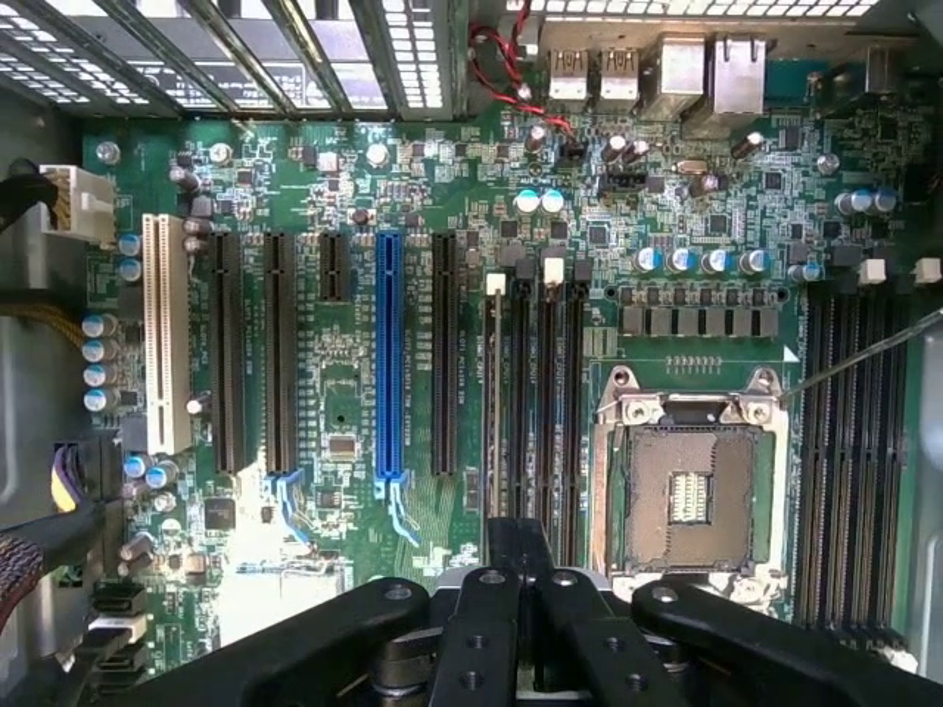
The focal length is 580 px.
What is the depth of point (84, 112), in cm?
20.9
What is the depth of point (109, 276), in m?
0.22
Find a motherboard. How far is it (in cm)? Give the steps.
Location: (394, 335)
Endpoints: (87, 398), (804, 374)
Span in pixels = sqrt((804 - 87)^2 + (398 - 374)^2) = 717 px
Real span: about 27.1 cm
Depth = focal length * real span / span in pixels = 580 * 27.1 / 717 = 21.9 cm
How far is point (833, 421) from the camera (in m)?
0.22
